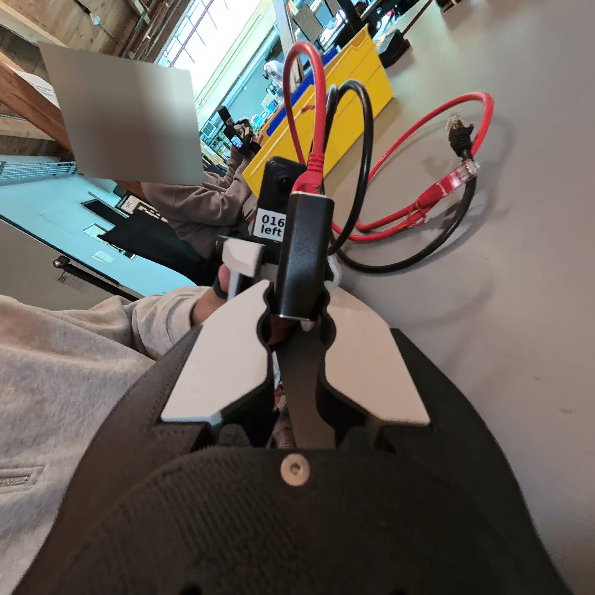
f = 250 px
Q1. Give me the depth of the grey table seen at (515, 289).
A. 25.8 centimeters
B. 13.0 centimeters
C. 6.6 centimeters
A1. B.

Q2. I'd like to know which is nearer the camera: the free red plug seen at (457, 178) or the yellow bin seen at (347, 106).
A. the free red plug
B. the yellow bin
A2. A.

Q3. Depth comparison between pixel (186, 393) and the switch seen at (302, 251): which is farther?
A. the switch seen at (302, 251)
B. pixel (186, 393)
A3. A.

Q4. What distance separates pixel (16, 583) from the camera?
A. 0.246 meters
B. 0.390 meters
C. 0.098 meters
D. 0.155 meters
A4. D.

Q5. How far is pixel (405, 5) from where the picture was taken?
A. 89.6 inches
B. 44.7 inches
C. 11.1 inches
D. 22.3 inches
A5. A.

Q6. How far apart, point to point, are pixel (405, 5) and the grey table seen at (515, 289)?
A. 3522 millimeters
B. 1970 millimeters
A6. A.

